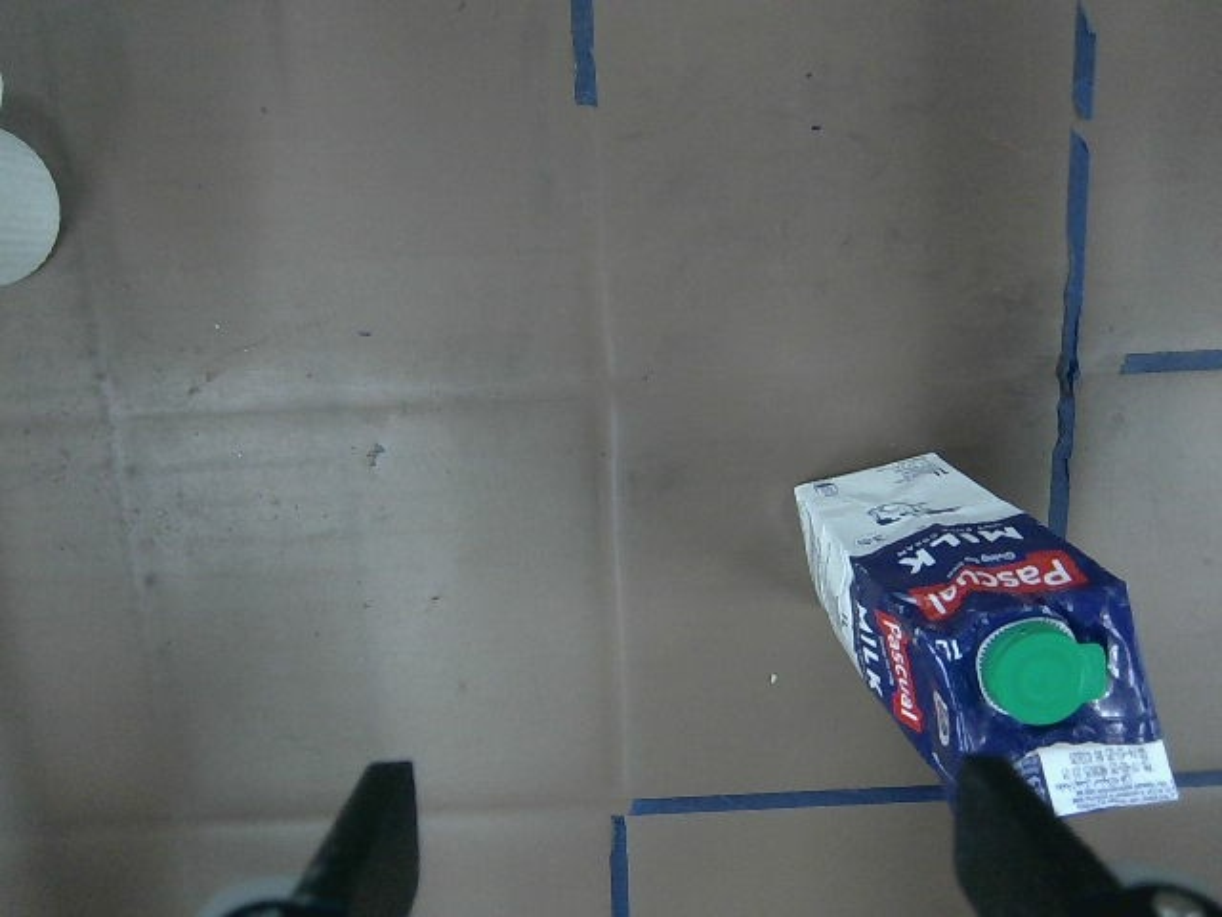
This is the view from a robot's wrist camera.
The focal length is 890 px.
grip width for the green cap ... 3.5 centimeters.
